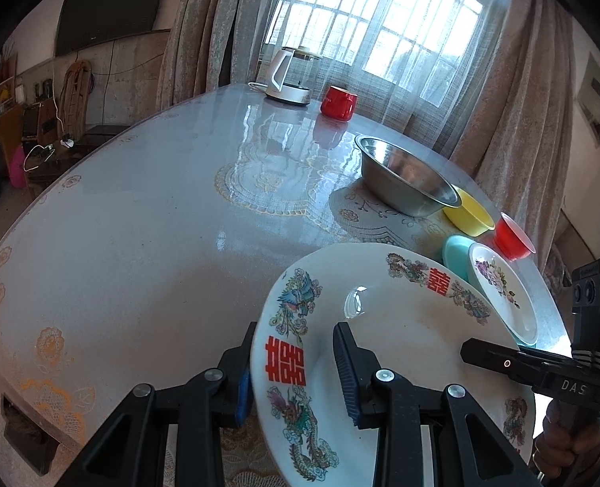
Tell me how far into the scene the surface at x=154, y=180 sits, measured from the camera.
a: 30.0 cm
b: 42.5 cm
c: 15.0 cm
d: 21.2 cm
d
Tell me how far into the scene the surface at x=254, y=219 sits, measured from the camera.
a: 12.4 cm
b: 7.4 cm
c: 4.4 cm
d: 20.8 cm
d
Tell me how far into the scene the surface at x=155, y=83 sits, measured from the camera.
a: 255.4 cm
b: 155.5 cm
c: 94.6 cm
d: 57.6 cm
c
Tell me how far into the scene the surface at x=470, y=175 sits, measured from the camera.
a: 96.1 cm
b: 57.0 cm
a
